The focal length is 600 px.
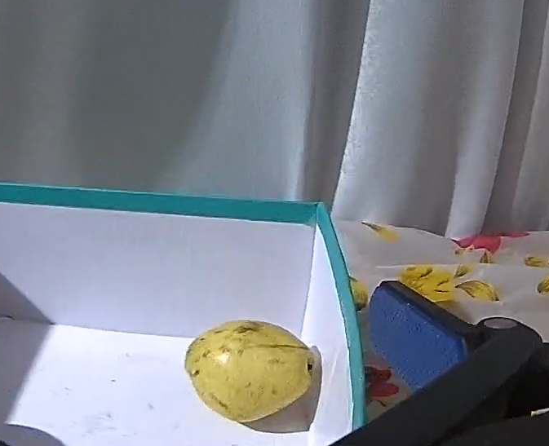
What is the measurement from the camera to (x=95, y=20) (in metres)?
0.441

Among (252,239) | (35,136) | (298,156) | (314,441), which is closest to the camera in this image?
(314,441)

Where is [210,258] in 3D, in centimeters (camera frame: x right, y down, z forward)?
(-4.0, 2.3, 38.6)

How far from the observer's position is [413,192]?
1.810ft

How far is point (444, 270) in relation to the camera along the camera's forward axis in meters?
0.496

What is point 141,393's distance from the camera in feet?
1.194

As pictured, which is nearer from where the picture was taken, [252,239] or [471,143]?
[252,239]

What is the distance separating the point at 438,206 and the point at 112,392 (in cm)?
34.7

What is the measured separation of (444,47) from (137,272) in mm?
305

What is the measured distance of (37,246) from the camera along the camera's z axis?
1.257ft

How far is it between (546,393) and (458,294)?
0.401 metres

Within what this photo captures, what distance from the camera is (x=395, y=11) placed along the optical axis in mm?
469

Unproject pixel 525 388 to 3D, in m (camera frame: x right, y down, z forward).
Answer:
(0.040, 0.026, 0.088)

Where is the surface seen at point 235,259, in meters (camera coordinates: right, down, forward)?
(-0.024, 0.023, 0.386)

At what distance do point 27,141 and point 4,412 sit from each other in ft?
0.782

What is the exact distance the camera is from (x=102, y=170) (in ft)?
1.668

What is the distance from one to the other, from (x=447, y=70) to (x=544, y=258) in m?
0.195

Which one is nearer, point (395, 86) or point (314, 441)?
point (314, 441)

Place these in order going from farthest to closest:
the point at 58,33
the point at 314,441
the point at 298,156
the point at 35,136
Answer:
the point at 298,156 → the point at 35,136 → the point at 58,33 → the point at 314,441

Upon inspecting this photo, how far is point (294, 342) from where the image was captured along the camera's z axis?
0.335 m

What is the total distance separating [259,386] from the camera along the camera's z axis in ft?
1.004

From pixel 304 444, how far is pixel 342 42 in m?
0.316
